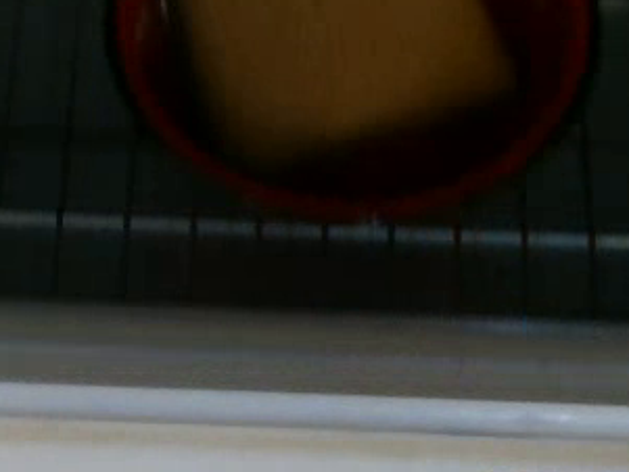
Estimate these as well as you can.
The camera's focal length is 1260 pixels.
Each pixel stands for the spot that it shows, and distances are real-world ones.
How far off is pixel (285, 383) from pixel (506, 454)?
0.09m
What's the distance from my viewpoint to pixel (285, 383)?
0.41m
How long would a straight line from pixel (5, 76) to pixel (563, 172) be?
0.22m
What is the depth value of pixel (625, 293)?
0.48m
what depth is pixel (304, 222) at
0.49m
